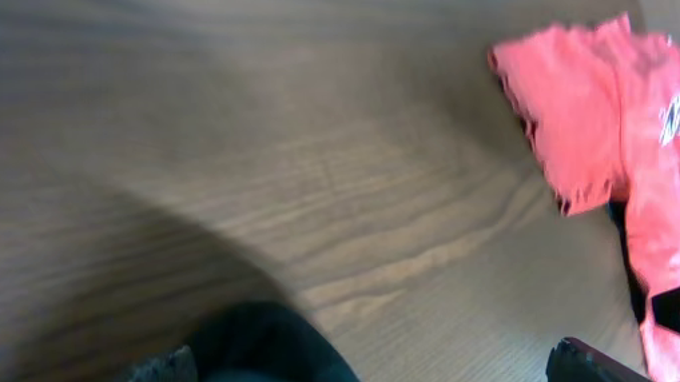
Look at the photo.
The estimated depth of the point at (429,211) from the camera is 34 cm.
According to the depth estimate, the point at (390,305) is 30 cm from the camera.
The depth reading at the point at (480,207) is 37 cm.
